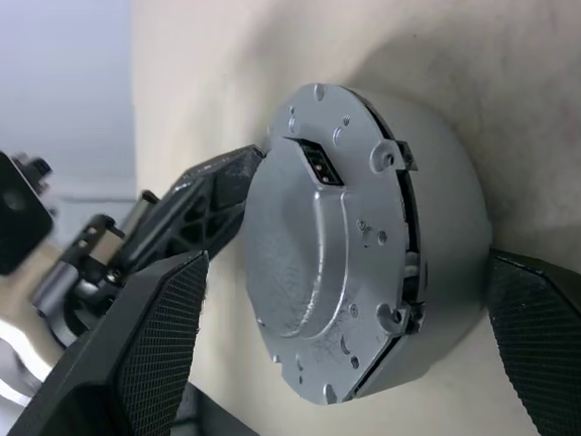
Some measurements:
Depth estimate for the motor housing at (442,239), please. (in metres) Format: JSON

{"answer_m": 0.082}

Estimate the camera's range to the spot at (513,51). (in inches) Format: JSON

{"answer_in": 3.5}

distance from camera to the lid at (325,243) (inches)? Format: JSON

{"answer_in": 3.7}

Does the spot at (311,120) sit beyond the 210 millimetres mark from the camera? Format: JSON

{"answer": false}

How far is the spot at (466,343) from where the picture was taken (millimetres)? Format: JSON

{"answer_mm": 100}

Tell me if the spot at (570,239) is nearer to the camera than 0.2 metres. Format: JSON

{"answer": true}

